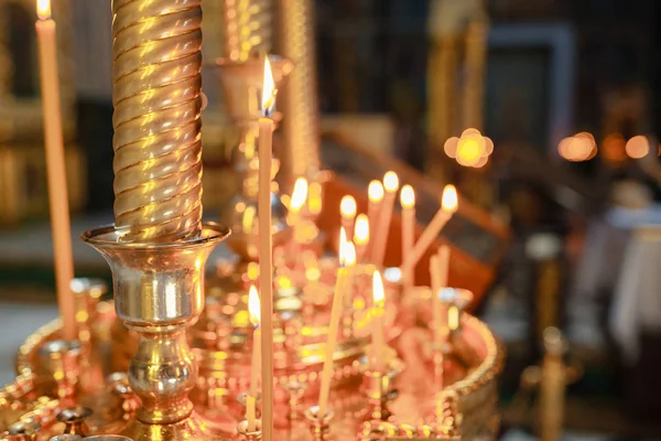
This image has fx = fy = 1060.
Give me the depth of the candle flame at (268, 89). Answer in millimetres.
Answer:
556 mm
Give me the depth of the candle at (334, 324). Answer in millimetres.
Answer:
620 mm
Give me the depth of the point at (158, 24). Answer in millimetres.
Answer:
583 mm
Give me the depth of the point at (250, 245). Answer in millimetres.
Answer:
808 mm
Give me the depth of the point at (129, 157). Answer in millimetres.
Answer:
593 mm
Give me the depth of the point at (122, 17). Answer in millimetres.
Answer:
589 mm
